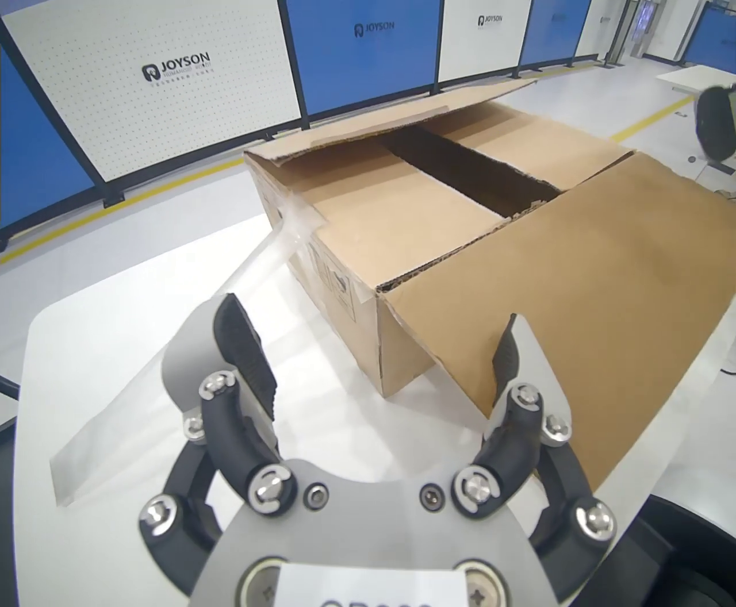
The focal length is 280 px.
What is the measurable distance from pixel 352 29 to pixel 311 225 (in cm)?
271.3

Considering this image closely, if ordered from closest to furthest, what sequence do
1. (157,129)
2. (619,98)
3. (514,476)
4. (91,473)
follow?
(514,476)
(91,473)
(157,129)
(619,98)

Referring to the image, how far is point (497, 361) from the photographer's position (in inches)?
4.68

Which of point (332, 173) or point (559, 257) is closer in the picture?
point (559, 257)

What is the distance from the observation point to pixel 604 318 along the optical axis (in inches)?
5.71

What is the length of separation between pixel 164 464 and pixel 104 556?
77 millimetres

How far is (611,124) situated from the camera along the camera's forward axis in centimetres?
225.1

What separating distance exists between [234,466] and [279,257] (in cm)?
16.3

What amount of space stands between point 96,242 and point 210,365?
6.833ft

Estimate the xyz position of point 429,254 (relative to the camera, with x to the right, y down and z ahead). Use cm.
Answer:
(3.4, -3.1, 17.3)

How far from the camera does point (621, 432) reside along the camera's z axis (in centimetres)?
11.6

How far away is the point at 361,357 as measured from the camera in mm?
255

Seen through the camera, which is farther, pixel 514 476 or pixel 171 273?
pixel 171 273

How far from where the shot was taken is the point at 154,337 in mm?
332

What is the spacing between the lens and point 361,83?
2.279 m

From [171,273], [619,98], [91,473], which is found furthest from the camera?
[619,98]

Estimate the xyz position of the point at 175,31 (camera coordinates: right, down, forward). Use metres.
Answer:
(-1.169, -1.574, 1.432)

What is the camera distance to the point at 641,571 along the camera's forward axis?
0.339 meters

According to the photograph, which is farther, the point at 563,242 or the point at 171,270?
the point at 171,270

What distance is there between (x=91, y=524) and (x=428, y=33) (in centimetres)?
343.3

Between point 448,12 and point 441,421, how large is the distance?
11.383 feet

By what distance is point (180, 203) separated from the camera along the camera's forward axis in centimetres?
166.7

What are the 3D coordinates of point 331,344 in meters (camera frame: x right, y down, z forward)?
(-0.051, 0.047, 0.316)
